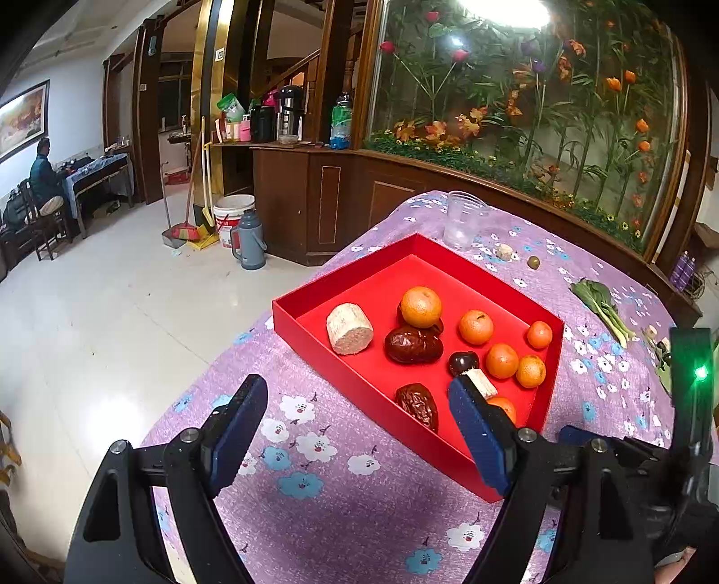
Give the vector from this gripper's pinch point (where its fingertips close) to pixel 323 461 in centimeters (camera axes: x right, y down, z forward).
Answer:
(-2.4, 7.4, 3.5)

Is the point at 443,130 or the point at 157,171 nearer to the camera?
the point at 443,130

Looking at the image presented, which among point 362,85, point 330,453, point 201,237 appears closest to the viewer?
point 330,453

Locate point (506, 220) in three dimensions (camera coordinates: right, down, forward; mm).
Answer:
(379, -211, 616)

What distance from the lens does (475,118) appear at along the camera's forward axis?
1.042m

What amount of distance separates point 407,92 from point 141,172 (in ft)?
10.195

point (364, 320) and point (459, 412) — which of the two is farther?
point (364, 320)

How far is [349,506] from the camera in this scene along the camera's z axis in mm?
141

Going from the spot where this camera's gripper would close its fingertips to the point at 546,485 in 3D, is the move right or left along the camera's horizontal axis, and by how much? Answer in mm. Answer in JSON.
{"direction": "right", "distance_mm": 48}

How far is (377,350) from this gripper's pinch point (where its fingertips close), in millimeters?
114

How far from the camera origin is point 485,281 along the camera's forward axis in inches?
12.86

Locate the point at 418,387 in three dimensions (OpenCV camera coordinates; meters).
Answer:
(0.043, 0.061, 0.191)

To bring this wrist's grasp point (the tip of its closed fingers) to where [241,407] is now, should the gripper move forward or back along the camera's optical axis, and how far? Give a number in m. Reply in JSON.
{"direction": "back", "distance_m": 0.042}

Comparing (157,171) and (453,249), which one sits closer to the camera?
(453,249)

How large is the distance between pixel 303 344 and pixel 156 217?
3021mm

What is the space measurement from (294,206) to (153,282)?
3.507 ft

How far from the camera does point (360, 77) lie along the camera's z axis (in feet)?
3.567

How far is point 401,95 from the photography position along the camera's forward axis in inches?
45.17

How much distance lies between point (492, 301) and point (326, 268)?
0.220 m

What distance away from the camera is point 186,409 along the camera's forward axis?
0.564 feet

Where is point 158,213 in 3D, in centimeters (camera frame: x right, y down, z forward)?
(-215.6, -96.0, 228.7)

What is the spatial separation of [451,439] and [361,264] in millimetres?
198

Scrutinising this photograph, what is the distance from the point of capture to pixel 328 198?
58.79 inches

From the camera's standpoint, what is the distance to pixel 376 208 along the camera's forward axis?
1.486 m

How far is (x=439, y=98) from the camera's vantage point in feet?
3.513

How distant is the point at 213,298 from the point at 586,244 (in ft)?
6.731

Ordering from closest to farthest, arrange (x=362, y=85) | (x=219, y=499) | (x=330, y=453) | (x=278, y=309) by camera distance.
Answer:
(x=219, y=499) → (x=330, y=453) → (x=278, y=309) → (x=362, y=85)
